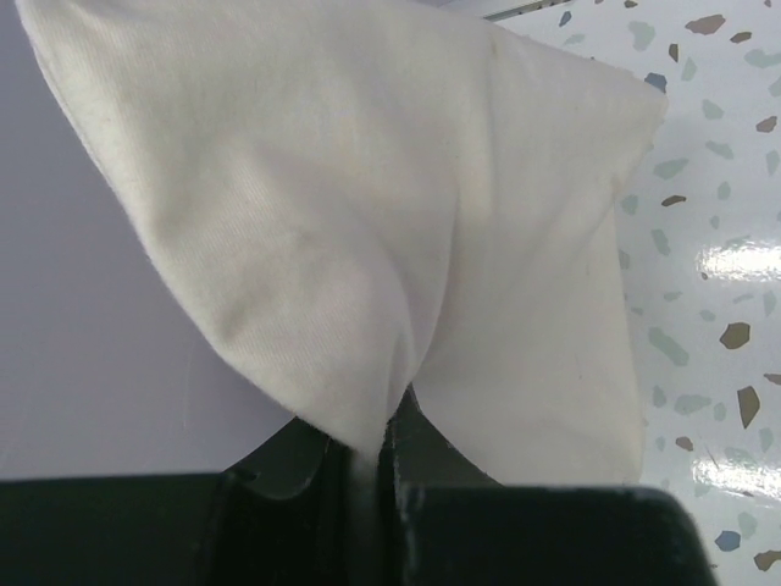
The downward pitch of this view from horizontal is 59°.
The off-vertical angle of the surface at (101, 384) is 1°.
